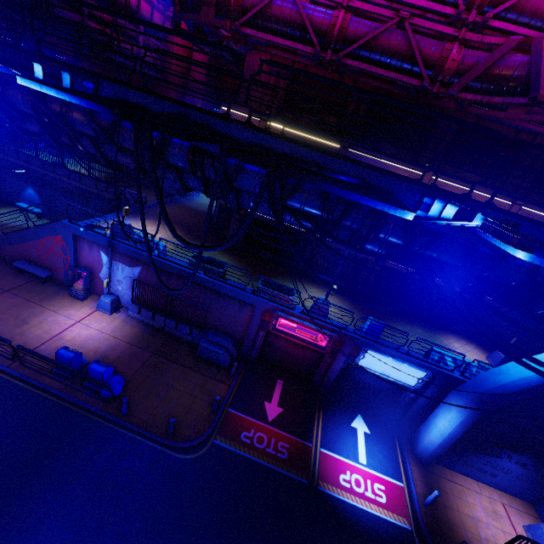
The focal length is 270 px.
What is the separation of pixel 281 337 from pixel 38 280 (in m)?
16.5

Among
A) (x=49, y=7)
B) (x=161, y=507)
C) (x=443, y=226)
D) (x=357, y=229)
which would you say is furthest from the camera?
(x=49, y=7)

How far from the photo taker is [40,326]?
1504 cm

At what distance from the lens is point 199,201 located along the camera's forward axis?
2892 cm

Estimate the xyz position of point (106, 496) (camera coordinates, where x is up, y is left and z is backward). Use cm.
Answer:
(-819, 603, -991)

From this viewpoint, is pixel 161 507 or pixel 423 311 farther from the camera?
pixel 423 311

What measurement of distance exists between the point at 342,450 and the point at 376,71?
18413 mm

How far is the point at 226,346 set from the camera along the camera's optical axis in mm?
15977

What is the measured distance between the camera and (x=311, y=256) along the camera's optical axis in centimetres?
2025

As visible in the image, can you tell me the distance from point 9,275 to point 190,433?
15953 millimetres

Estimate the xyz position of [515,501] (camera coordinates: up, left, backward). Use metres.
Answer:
(-12.02, -12.73, -14.22)

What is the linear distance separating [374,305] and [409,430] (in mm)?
12438

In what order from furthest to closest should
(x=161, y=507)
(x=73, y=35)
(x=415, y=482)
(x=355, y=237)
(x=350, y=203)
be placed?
(x=73, y=35), (x=415, y=482), (x=161, y=507), (x=355, y=237), (x=350, y=203)

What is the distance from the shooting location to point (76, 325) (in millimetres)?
15781

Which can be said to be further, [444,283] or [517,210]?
[517,210]

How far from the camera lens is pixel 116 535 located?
9141 millimetres

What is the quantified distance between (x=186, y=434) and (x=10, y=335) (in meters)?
10.6

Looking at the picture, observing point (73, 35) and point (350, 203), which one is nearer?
point (350, 203)

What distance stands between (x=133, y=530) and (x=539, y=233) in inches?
569

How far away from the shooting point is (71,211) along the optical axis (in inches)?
938

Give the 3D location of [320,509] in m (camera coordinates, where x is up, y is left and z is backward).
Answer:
(-10.07, -2.07, -11.53)

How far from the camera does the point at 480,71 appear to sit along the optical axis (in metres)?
11.0

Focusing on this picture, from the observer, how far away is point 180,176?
341 inches
